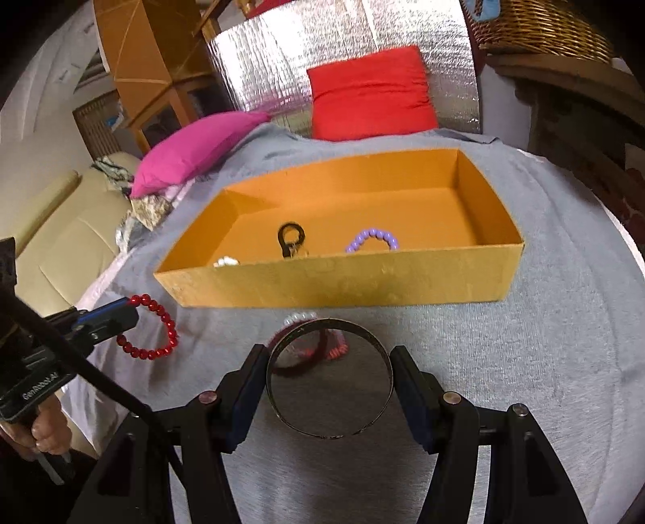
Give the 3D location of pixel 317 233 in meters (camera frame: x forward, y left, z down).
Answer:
(0.299, 0.012, -0.061)

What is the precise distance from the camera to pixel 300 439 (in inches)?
5.86

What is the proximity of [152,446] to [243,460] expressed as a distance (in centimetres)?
12.5

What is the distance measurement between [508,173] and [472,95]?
1.985 ft

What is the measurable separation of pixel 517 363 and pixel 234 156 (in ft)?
2.37

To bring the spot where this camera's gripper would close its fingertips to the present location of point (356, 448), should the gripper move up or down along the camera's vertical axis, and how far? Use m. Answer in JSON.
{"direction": "down", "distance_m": 0.071}

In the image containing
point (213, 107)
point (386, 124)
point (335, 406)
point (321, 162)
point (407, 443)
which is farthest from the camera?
point (213, 107)

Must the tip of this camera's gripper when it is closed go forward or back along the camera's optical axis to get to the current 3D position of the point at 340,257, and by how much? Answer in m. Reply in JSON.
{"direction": "forward", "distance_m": 0.041}

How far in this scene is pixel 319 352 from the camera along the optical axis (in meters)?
0.12

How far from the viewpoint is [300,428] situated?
0.327 ft

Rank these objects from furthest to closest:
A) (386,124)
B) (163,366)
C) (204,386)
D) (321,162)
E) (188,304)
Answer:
1. (386,124)
2. (321,162)
3. (188,304)
4. (163,366)
5. (204,386)

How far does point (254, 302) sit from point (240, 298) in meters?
0.02

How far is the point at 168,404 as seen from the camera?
19.2cm

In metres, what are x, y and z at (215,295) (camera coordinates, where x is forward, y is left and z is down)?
(0.244, 0.117, 0.012)

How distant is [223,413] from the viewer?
69mm

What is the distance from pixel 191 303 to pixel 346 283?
20.0cm

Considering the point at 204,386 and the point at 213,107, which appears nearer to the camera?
the point at 204,386

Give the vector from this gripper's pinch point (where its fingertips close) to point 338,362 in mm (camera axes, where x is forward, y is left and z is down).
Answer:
(-10, -5, 2)

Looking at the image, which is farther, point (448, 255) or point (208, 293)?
point (208, 293)

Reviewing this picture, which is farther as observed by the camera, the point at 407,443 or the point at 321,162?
the point at 321,162

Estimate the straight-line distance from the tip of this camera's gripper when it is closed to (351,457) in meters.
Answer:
0.08

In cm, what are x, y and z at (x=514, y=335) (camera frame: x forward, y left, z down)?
(15.3, -14.9, 4.1)

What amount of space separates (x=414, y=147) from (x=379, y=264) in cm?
42.0

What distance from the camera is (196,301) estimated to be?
0.27m

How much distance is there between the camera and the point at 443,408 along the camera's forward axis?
7.0 cm

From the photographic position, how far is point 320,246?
0.28m

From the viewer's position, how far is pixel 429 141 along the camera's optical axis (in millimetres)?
466
